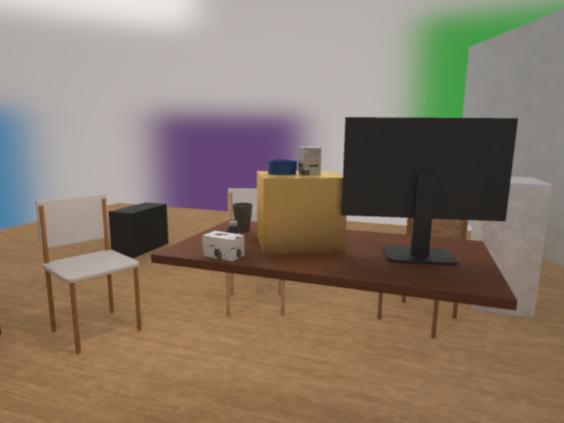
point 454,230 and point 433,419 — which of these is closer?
point 433,419

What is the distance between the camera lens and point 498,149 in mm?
1252

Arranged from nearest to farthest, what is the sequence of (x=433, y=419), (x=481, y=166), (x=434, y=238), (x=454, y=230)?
(x=481, y=166) → (x=434, y=238) → (x=433, y=419) → (x=454, y=230)

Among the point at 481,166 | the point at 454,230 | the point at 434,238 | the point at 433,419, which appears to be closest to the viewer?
the point at 481,166

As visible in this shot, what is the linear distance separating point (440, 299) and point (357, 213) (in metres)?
0.40

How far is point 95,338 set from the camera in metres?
2.49

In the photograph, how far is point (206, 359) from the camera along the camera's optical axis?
2.28 m

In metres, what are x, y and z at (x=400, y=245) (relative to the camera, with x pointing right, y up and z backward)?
(0.434, -0.126, -1.477)

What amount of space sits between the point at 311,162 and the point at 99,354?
177.8cm

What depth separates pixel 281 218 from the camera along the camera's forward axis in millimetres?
1341

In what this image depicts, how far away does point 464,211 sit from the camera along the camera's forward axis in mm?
1300

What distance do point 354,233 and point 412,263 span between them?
0.41m

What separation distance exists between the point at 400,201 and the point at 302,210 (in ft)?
1.06

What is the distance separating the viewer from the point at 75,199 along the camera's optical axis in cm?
256.3

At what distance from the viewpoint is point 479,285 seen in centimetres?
109.7

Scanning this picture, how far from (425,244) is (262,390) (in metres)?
1.20

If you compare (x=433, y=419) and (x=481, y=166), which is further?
(x=433, y=419)

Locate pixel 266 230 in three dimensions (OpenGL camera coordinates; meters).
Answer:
(-0.053, -0.062, -1.341)

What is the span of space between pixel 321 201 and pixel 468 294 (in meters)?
0.53

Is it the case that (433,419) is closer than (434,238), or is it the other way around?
(434,238)

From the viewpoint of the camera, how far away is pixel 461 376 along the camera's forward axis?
2.14 meters

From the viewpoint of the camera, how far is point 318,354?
2344 millimetres

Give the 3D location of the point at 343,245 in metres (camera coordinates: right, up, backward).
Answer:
(0.214, -0.119, -1.394)
